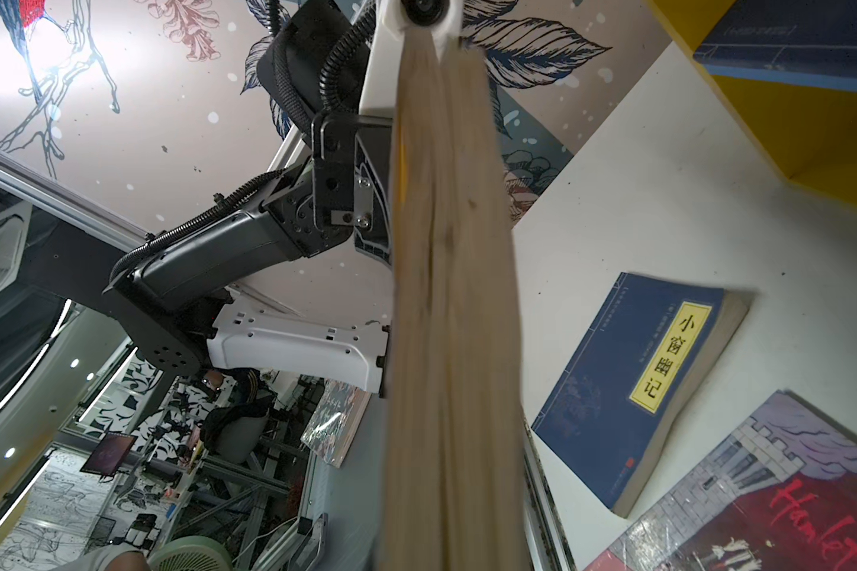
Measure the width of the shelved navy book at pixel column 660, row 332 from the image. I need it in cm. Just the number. 11.7
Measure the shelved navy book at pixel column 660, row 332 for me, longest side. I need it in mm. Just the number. 183
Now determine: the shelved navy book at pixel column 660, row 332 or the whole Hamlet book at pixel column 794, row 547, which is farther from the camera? shelved navy book
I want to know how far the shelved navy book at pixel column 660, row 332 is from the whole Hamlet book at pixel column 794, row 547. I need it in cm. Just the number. 15.9
